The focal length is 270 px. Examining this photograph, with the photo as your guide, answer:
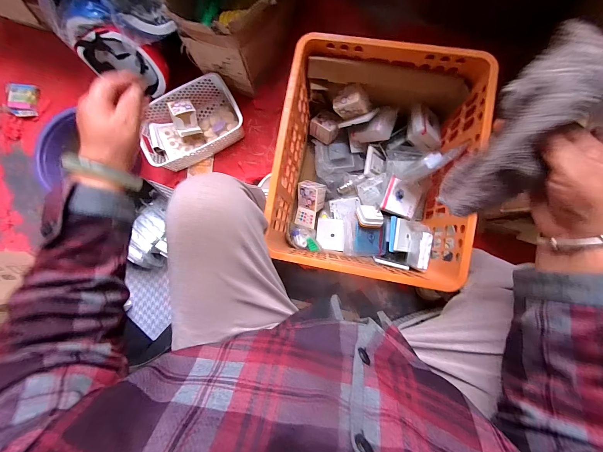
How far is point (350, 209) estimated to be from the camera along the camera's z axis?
2.446ft

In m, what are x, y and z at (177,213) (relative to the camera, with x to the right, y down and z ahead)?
(-0.159, -0.016, 0.341)

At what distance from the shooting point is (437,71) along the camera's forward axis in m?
0.590

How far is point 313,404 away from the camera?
0.679ft

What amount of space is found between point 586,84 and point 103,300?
49.6cm

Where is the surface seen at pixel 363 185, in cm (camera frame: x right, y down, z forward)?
(17.1, -11.3, 73.4)

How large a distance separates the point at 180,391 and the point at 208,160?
75.7cm

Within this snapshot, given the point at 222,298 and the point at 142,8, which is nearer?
the point at 222,298

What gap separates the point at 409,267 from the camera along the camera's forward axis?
68.5 centimetres

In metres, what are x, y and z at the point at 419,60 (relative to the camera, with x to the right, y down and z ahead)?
(0.246, -0.345, 0.551)

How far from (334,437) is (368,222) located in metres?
0.561

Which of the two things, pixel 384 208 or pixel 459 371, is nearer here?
pixel 459 371

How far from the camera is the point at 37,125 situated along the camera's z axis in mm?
919

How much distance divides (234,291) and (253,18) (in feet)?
1.954

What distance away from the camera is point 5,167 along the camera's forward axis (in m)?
0.912

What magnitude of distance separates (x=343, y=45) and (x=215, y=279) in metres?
0.532

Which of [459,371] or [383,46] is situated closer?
[459,371]

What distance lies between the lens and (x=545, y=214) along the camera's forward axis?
0.264 meters

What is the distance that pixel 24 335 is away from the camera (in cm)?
24.9

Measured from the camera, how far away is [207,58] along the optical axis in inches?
28.39

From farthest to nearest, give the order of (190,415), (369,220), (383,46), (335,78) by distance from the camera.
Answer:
(369,220)
(335,78)
(383,46)
(190,415)

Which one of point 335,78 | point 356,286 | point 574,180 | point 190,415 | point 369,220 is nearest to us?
point 190,415

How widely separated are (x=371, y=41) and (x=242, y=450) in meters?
0.665
